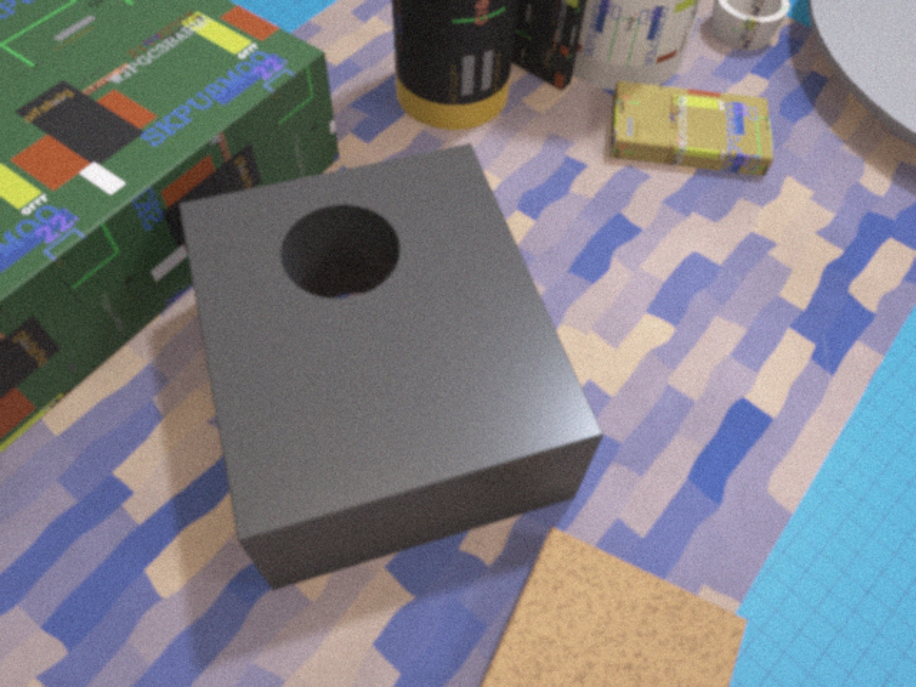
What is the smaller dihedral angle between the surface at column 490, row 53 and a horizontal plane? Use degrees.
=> 90
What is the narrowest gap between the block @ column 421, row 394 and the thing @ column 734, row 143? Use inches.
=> 3.2
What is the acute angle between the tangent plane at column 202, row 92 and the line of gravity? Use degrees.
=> 90
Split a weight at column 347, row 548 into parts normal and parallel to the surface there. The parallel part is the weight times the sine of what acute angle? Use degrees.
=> 90
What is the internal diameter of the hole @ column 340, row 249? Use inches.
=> 1.6
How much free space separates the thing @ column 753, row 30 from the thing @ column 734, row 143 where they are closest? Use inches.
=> 1.9
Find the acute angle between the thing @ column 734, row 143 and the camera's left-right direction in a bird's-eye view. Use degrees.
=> 8
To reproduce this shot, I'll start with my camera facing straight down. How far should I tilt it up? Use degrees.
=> 31
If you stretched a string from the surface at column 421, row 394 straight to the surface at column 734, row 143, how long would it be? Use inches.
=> 8.2
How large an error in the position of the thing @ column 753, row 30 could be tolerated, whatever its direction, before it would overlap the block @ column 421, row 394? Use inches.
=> 7.4
